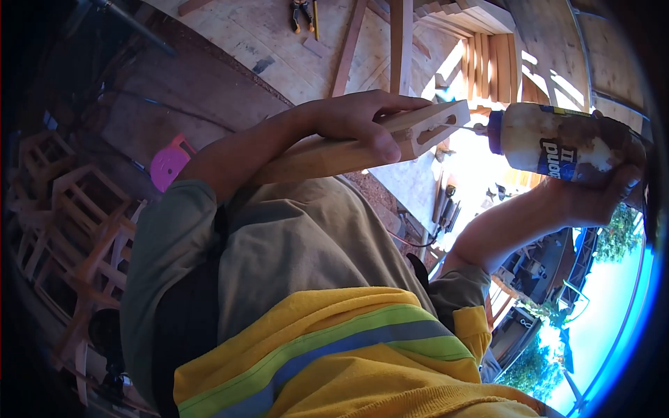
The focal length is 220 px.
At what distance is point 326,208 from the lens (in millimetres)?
318

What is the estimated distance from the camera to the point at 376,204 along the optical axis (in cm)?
183.6

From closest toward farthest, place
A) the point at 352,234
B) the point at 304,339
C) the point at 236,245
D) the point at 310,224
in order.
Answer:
the point at 304,339 → the point at 236,245 → the point at 310,224 → the point at 352,234

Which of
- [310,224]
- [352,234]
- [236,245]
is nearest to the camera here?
[236,245]

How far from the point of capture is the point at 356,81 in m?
0.537

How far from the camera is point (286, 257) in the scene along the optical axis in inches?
7.88

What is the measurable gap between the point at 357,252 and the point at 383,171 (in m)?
0.468

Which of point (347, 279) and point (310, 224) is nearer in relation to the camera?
point (347, 279)

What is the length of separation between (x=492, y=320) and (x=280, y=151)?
168.4 cm

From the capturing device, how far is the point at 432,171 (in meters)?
0.778

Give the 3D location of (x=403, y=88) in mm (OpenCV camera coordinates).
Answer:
(203, -315, 520)

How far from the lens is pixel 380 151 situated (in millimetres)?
191

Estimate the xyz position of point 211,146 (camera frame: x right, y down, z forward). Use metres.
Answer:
(-0.159, -0.072, 0.248)

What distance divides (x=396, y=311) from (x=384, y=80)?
62.6 cm

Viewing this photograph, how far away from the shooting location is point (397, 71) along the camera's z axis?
19.70 inches

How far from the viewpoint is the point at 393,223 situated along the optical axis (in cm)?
198.2

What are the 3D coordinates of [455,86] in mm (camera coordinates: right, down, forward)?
(497, -455, 660)

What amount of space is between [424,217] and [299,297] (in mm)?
812

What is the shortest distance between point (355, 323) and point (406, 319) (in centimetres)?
3.9

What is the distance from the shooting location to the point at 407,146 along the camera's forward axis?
0.195 m

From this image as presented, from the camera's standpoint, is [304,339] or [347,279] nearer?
[304,339]

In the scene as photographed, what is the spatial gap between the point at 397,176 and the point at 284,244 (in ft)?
1.905

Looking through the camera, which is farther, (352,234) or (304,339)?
(352,234)
